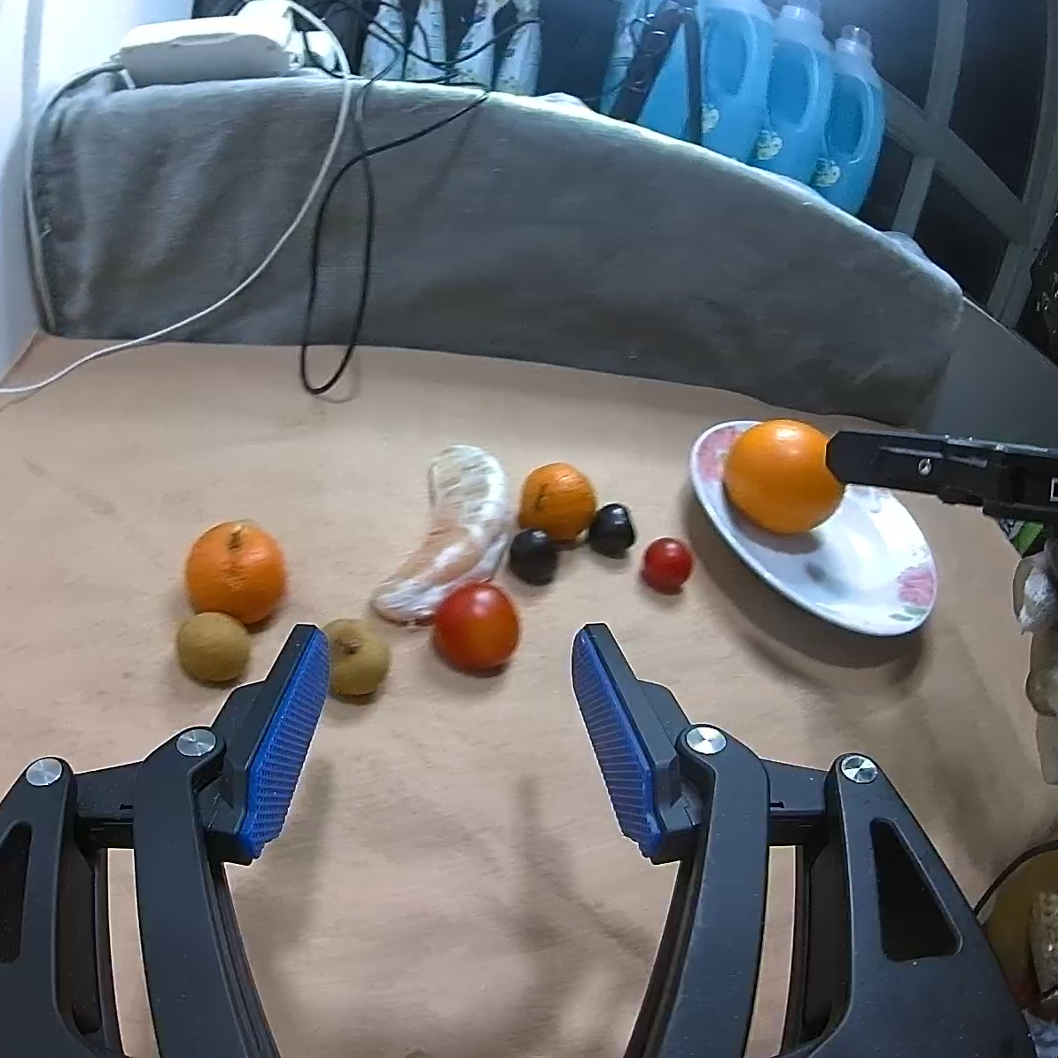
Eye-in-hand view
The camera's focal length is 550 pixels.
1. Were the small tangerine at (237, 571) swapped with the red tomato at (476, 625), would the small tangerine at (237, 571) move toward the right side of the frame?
Yes
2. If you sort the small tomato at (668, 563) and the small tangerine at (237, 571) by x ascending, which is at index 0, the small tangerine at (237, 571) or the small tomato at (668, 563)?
The small tangerine
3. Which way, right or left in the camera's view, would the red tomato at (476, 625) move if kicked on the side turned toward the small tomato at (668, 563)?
Left
